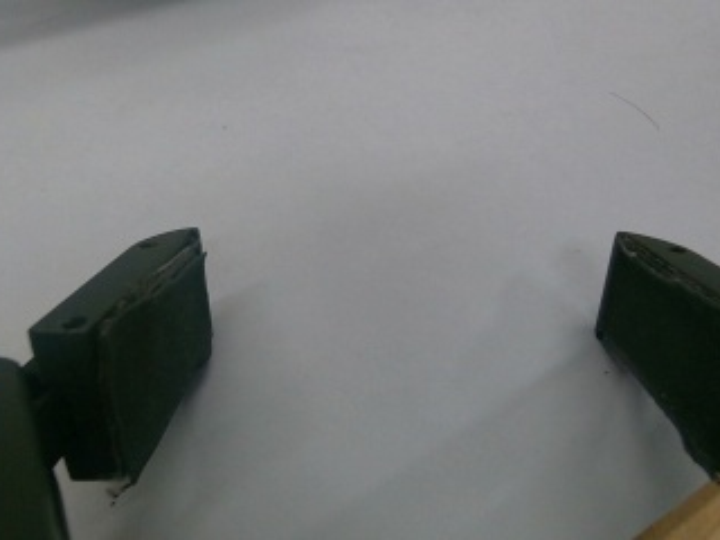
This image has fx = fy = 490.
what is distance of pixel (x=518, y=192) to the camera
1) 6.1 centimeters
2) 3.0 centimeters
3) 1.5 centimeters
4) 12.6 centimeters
4
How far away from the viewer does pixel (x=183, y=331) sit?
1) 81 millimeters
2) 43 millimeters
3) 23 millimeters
1
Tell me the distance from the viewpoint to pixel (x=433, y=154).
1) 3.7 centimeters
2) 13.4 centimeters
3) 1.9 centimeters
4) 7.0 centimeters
2
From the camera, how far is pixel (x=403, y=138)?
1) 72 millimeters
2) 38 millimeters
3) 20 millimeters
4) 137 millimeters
4
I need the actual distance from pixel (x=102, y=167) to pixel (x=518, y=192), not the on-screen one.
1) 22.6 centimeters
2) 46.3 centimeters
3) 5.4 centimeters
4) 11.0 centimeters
4
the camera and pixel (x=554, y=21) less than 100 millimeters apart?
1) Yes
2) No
2
